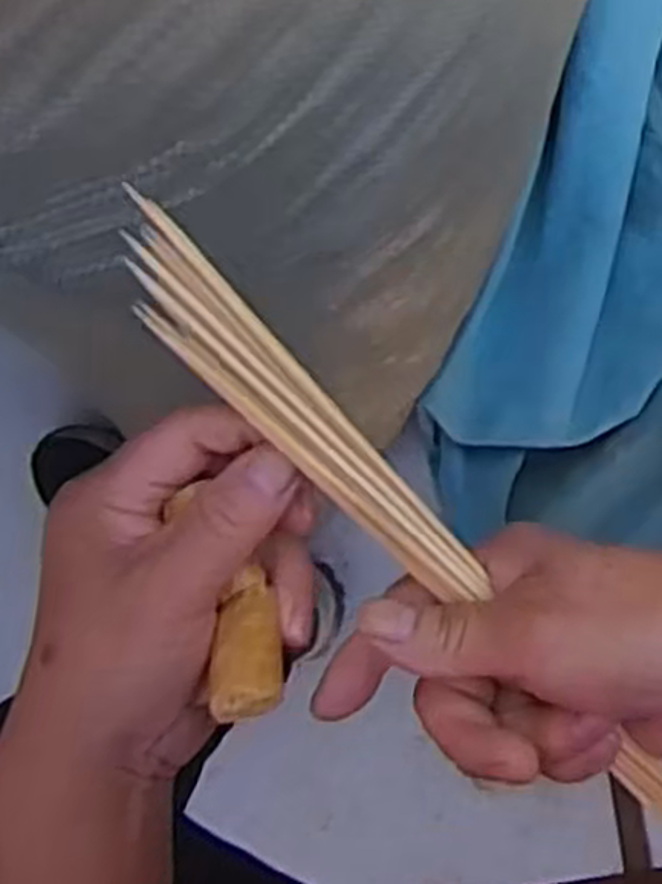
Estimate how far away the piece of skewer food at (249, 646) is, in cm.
34.4
